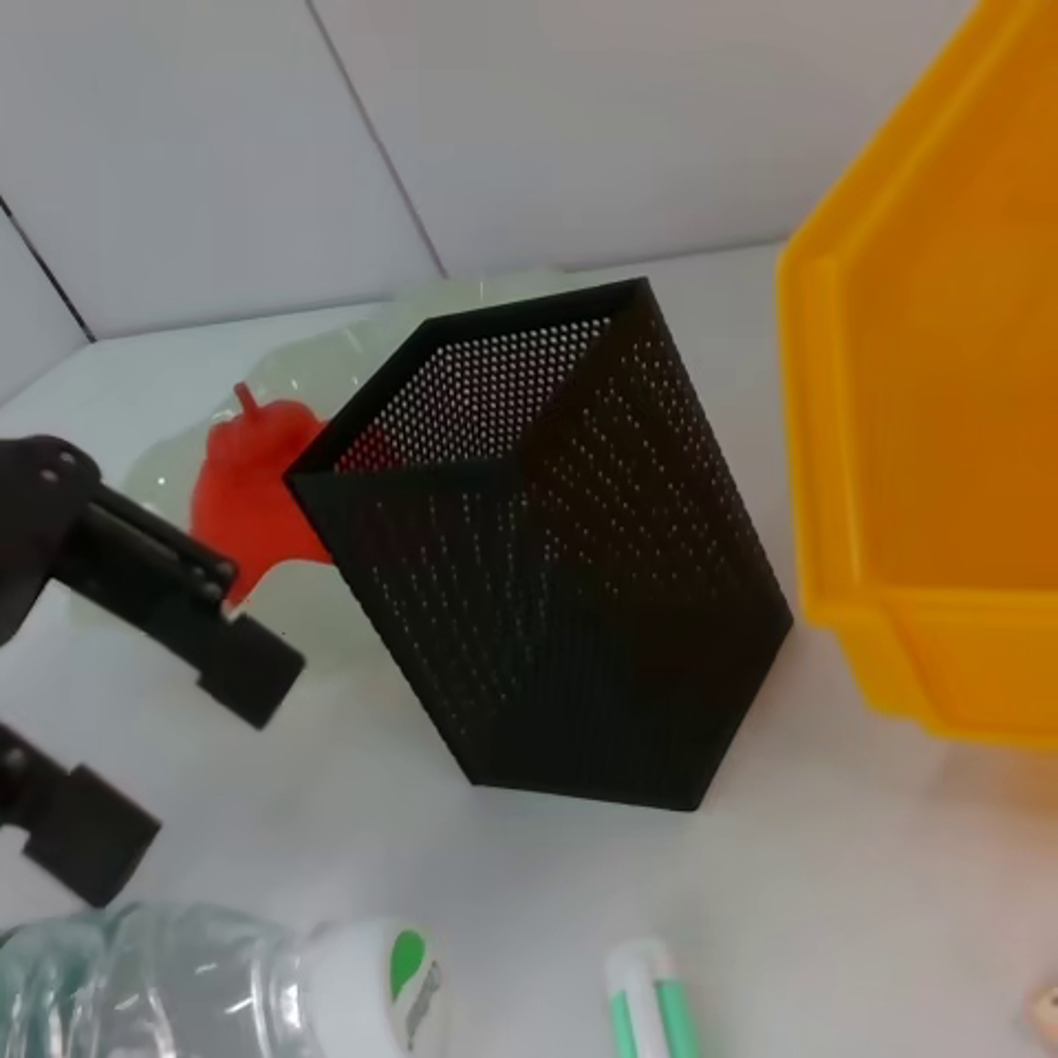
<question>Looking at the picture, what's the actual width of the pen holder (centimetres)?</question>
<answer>9.8 centimeters.</answer>
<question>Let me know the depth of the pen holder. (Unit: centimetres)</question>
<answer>28.6 centimeters.</answer>
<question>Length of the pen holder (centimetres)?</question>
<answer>13.9 centimeters.</answer>
